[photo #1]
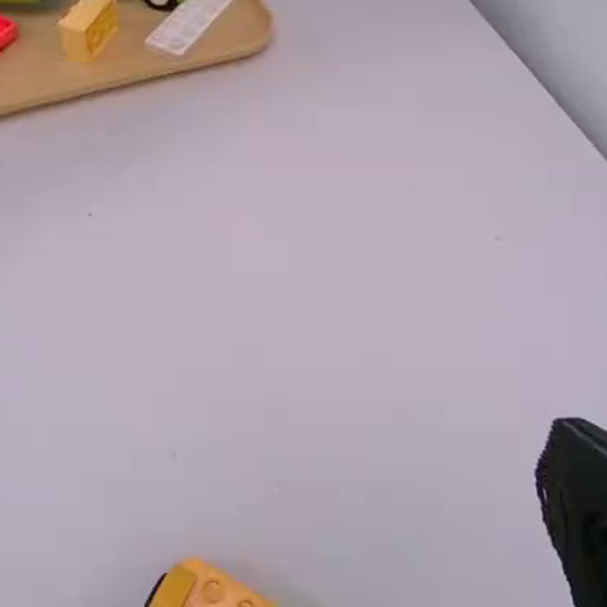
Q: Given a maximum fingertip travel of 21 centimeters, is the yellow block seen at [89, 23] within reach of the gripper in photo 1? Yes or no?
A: no
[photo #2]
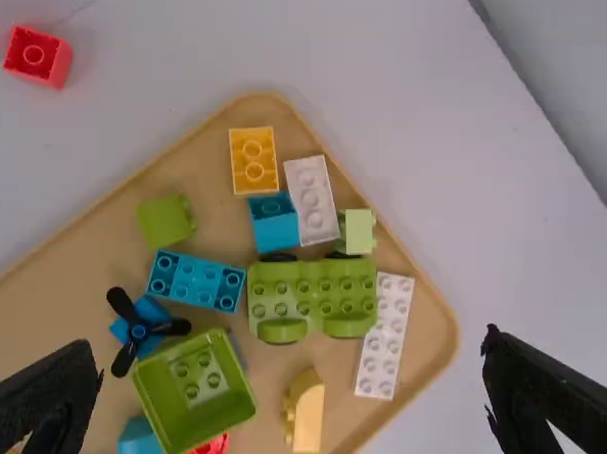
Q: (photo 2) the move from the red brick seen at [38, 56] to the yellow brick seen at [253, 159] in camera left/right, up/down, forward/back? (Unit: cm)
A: 15.2 centimeters right, then 7.2 centimeters down, then 1.0 centimeters forward
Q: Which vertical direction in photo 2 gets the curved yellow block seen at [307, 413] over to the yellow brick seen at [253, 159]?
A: up
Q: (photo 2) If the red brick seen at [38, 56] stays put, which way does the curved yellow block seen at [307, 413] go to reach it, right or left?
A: left
